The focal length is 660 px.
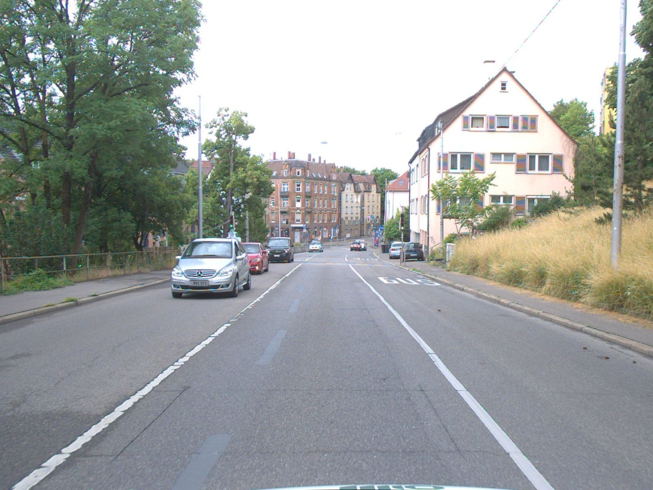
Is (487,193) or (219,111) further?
(219,111)

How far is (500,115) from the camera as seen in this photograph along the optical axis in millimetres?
47557

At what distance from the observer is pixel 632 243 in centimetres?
1448

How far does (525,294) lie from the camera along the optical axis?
18741mm

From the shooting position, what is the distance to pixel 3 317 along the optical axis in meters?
13.4

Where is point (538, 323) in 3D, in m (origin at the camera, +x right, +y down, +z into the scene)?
(4.25, 1.49, 13.04)

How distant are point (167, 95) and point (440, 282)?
15.1 m

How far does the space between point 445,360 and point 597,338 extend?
12.4 ft

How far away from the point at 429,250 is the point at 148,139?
24.0 metres

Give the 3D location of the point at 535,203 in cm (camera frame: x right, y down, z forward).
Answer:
(1517, -283, 4720)

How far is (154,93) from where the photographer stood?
28.0 m

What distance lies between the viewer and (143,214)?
38965 millimetres

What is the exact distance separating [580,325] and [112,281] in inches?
663

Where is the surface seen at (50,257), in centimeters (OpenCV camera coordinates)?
(-930, 40, 2272)

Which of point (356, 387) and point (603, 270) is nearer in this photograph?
point (356, 387)

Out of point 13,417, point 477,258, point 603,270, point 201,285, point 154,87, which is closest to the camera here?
point 13,417

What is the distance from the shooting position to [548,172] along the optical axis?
47538 millimetres

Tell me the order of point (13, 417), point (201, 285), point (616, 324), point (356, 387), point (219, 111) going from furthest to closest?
point (219, 111), point (201, 285), point (616, 324), point (356, 387), point (13, 417)

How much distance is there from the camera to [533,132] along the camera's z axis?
47.4 meters

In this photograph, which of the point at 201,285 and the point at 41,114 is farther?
the point at 41,114

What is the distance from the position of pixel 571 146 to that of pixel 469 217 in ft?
29.0

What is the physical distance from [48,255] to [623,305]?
17.7m

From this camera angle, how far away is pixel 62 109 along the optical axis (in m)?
32.6
